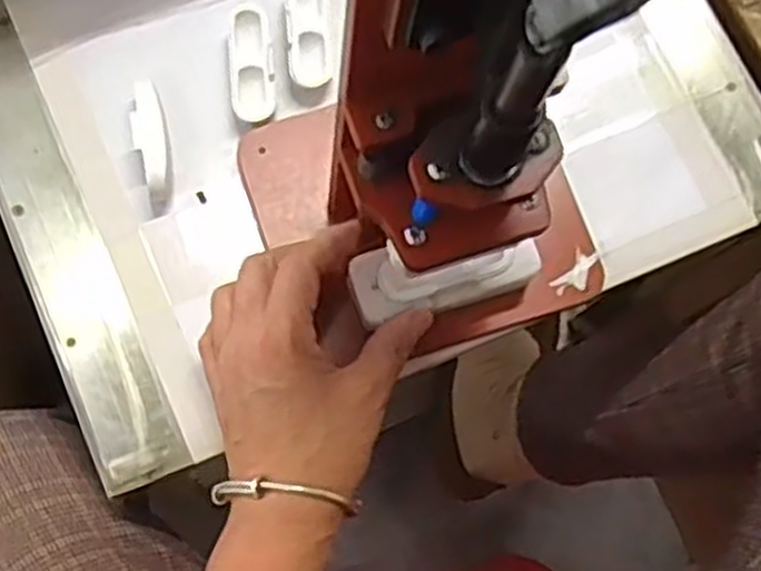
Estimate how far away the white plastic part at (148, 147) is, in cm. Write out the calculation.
Edge pixels: (138, 80), (160, 213)
Real span ≈ 7.0 cm
Apparent span = √((160 - 138)² + (213 - 80)²) = 135 px
Focal length ≈ 890 px
Distance from the camera = focal length × real span / apparent span = 890 × 7.0 / 135 = 46.1 cm
